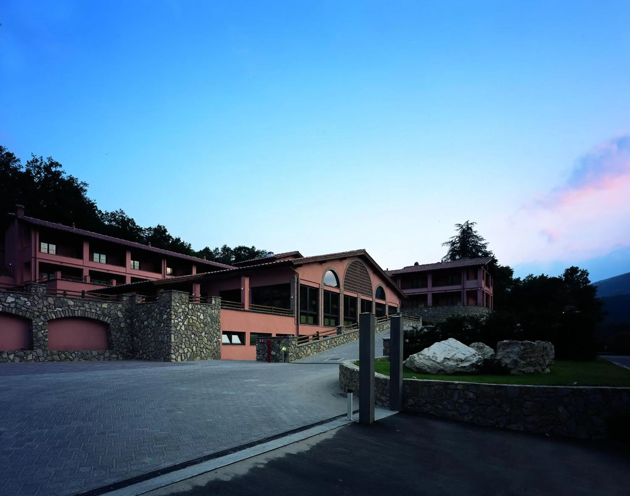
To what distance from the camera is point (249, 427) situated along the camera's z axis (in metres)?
7.70

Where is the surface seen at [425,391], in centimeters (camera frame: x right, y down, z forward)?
(244, 317, 974)

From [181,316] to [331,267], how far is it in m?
14.8

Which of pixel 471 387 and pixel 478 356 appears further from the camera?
pixel 478 356

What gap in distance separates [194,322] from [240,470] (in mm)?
18828

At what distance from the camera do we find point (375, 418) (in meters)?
8.85

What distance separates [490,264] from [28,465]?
61.0 meters

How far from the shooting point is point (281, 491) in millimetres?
5098

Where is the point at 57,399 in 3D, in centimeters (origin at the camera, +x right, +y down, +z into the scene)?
(-556, 327, 953)

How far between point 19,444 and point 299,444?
400cm

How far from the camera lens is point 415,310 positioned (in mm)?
54031

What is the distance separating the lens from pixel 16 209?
36.5 m

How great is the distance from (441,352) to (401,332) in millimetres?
2862

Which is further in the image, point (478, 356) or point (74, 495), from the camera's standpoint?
point (478, 356)

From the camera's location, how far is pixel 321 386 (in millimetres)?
13148

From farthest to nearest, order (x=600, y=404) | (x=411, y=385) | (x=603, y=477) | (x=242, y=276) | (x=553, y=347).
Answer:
(x=242, y=276)
(x=553, y=347)
(x=411, y=385)
(x=600, y=404)
(x=603, y=477)

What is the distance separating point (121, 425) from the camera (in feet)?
24.6

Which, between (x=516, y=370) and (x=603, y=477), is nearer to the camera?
(x=603, y=477)

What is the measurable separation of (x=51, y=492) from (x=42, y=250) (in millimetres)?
36309

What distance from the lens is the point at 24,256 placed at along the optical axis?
35562mm

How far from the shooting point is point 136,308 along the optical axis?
24.7 meters

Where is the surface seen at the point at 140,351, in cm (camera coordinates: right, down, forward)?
(-956, 565, 2414)

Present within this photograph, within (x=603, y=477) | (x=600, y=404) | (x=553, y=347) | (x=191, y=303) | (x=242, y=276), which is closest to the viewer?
(x=603, y=477)
